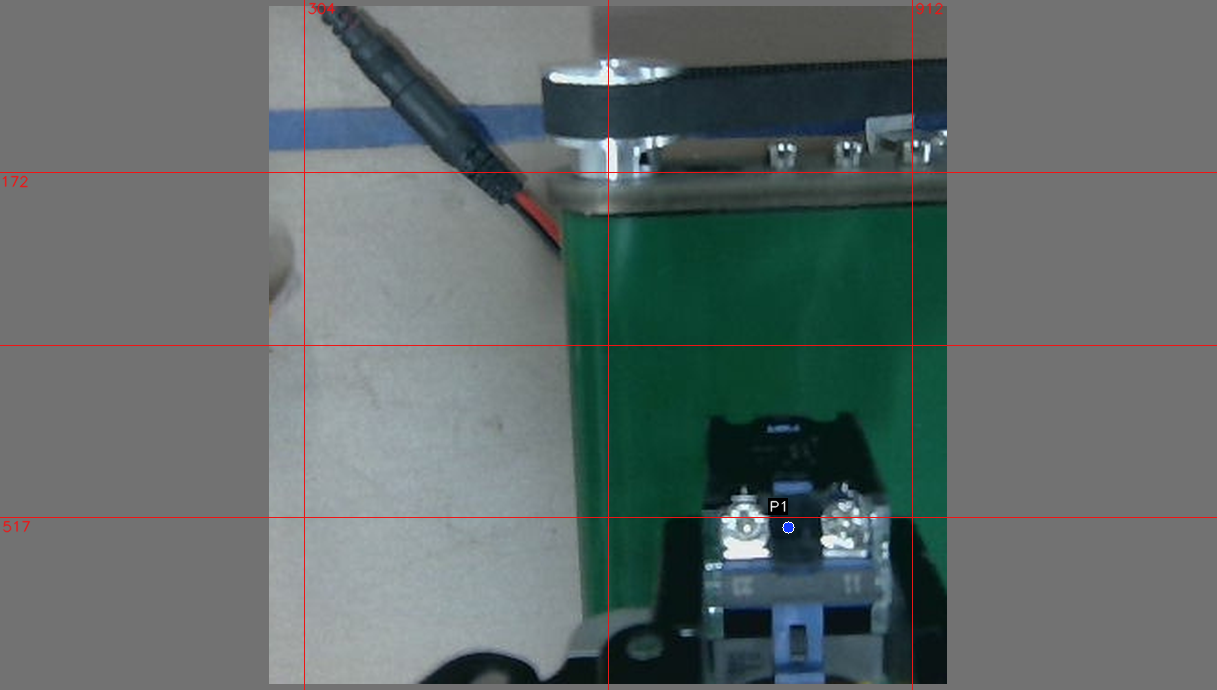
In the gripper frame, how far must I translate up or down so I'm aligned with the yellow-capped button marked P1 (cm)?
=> up: 1.9 centimeters
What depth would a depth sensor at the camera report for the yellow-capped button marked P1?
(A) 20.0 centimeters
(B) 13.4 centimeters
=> (B)
